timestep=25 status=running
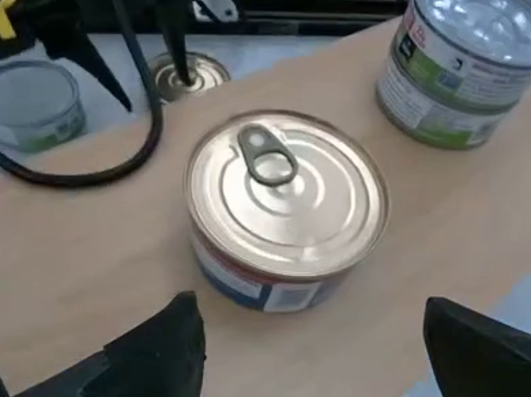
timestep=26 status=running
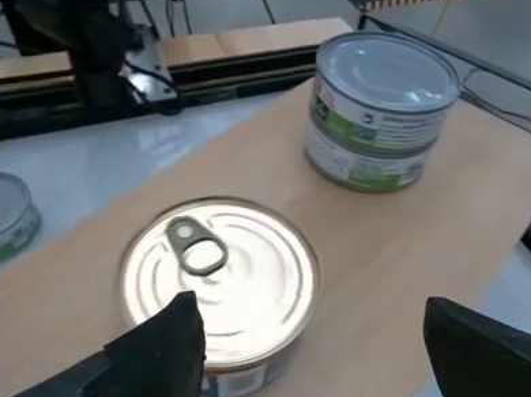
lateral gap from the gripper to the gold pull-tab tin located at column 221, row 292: 3.5 cm left
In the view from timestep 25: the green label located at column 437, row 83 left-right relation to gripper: Right
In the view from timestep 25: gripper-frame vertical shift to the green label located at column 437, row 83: 5.1 cm up
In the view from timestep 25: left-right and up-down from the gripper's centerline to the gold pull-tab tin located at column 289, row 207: 0.7 cm left, then 0.5 cm up
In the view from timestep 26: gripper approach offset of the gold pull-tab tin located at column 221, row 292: 6.4 cm
